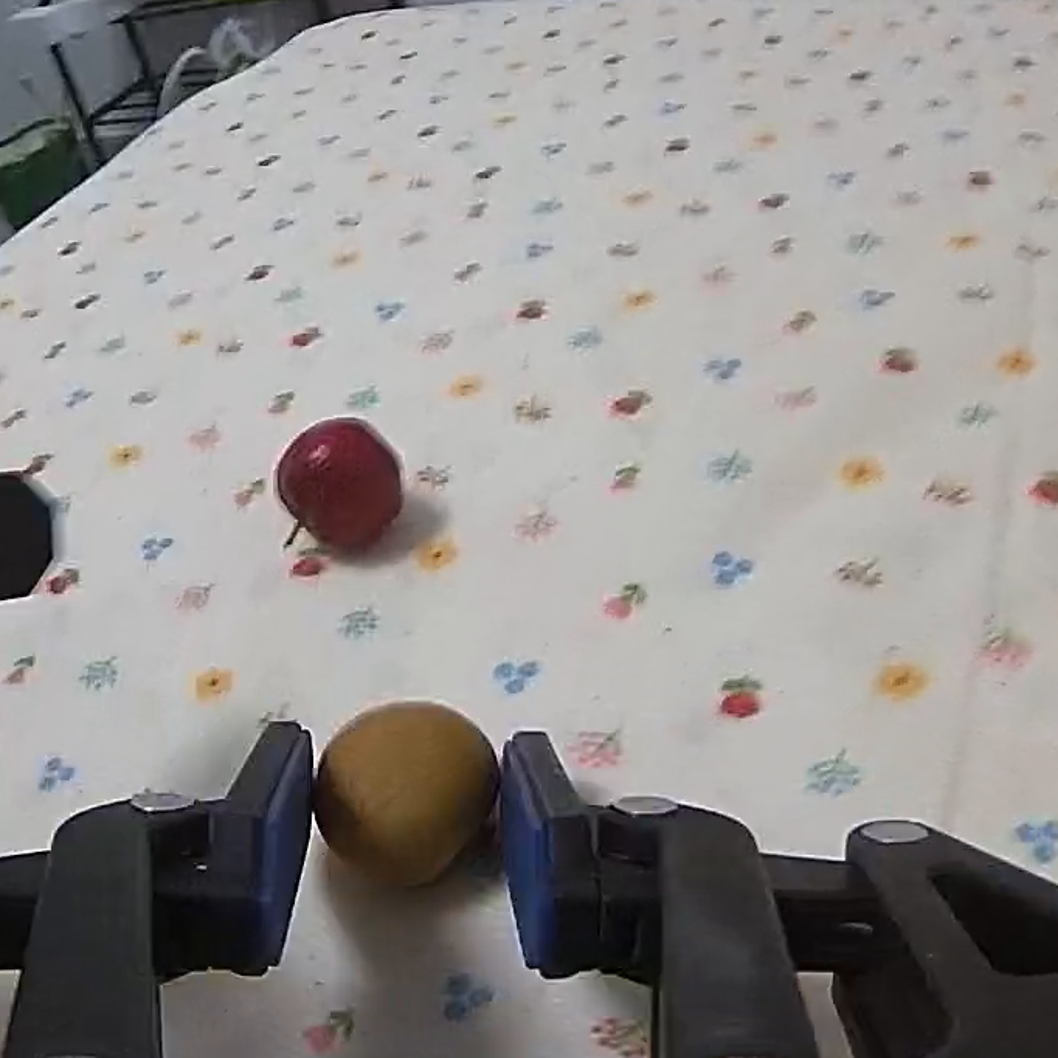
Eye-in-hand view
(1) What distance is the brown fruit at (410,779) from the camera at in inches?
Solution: About 5.7 inches.
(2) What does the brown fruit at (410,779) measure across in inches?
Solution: About 0.9 inches.
